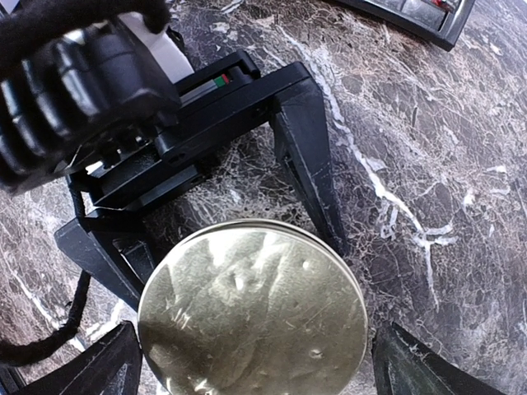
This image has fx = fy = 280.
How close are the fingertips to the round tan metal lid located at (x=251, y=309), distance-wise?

0.018 m

